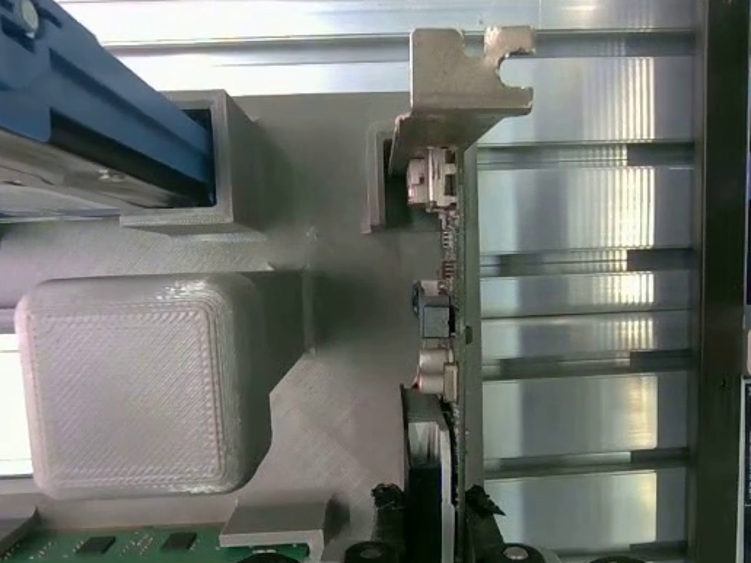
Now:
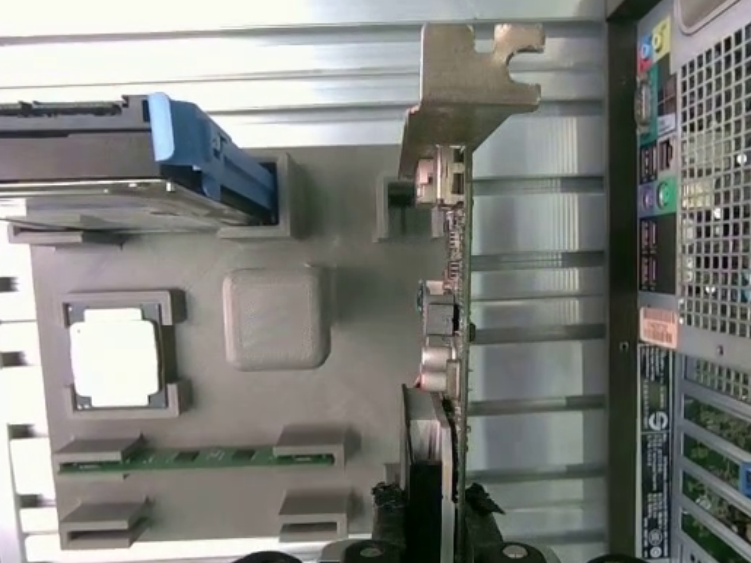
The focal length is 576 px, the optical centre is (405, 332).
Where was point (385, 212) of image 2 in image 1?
[380, 189]
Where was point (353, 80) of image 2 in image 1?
[335, 2]
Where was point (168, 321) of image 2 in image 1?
hidden
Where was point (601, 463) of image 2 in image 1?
[682, 540]
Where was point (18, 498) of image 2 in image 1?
out of view
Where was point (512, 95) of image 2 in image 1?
moved
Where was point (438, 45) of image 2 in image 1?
moved
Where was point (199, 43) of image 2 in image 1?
out of view
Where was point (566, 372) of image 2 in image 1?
[633, 416]
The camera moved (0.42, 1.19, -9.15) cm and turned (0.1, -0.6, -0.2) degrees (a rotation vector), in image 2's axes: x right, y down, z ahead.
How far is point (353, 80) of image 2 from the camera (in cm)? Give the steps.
Same point in image 1: (335, 2)
Lens distortion: small
With the camera's turn undone = (335, 2) rotated by (-0.1, 0.6, 0.2) degrees = (342, 3)
Shift in y = 3 − 80 = -77 px
Pixels from centre = 3 − 332 = -329 px
Depth = (focal length × move down − pixels from centre × move ahead) ÷ shift = (576 × 1.19 − (-329) × (-9.15)) ÷ (-77) = (685.44 − 3010.35) ÷ (-77) = -2324.91 ÷ (-77) = 30.2 cm
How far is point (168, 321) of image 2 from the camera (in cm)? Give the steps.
Same point in image 1: hidden, so can't triangulate
Estimated depth ≈ 28.9 cm
